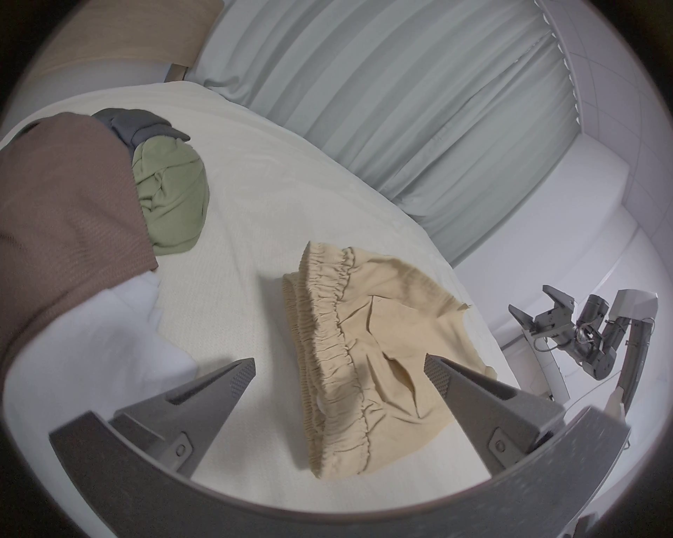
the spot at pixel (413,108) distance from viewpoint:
81 cm
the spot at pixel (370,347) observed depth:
13 cm
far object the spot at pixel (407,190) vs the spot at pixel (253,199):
the spot at pixel (407,190)
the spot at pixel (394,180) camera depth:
115 cm
